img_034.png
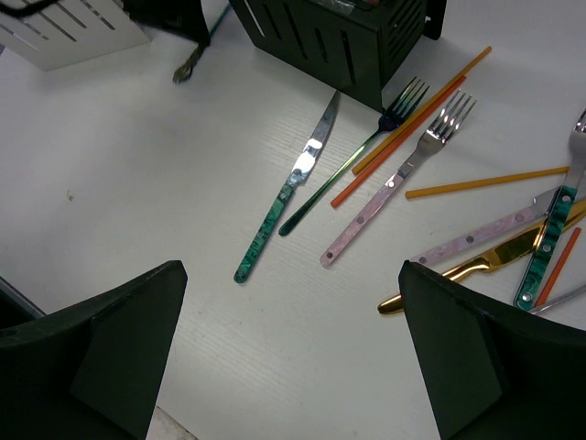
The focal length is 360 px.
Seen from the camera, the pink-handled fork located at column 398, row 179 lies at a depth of 353 mm.
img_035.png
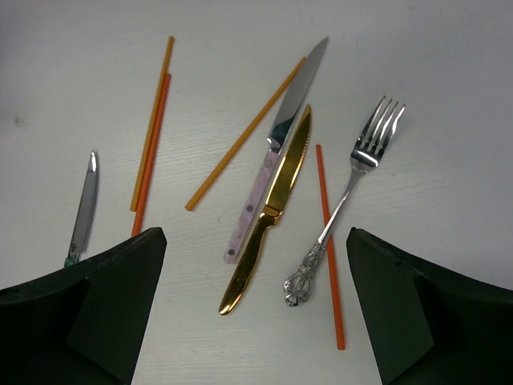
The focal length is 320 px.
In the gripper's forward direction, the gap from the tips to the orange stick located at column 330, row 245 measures 70 mm.
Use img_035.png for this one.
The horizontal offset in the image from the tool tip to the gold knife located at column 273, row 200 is 18 mm right.
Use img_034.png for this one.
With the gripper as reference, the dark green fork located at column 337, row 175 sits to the right.
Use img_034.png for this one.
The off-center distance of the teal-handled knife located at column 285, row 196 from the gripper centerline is 6 mm left.
